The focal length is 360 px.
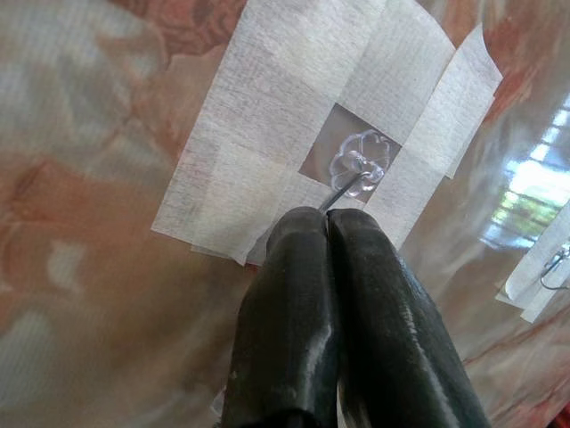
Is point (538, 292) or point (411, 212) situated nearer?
point (411, 212)

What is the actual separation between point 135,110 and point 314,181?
0.055 metres

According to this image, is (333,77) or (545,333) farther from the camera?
(545,333)

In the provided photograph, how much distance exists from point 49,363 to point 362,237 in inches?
3.49

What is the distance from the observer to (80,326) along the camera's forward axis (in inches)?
3.72

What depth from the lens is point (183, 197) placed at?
94 millimetres

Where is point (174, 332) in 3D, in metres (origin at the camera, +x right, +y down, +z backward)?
(-0.034, 0.037, -0.111)

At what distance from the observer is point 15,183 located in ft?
0.240

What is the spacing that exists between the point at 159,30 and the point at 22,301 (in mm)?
69

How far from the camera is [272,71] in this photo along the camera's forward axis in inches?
3.55

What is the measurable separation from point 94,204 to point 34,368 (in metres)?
0.048

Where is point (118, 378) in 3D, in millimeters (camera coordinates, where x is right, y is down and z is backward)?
(-50, 50, -108)

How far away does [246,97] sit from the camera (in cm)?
9.0

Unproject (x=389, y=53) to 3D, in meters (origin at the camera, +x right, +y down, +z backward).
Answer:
(0.031, -0.045, -0.104)

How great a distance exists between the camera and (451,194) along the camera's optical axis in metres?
0.152

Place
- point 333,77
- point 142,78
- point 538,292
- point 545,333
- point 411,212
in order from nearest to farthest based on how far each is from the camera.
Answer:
1. point 142,78
2. point 333,77
3. point 411,212
4. point 538,292
5. point 545,333

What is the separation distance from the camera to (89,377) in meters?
0.103

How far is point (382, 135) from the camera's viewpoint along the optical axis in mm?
117

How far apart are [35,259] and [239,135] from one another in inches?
2.18

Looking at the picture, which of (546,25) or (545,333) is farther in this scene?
(545,333)

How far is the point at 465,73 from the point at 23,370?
6.21 inches

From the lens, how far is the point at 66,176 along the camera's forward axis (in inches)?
3.04

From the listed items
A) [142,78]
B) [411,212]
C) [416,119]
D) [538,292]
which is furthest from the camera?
[538,292]
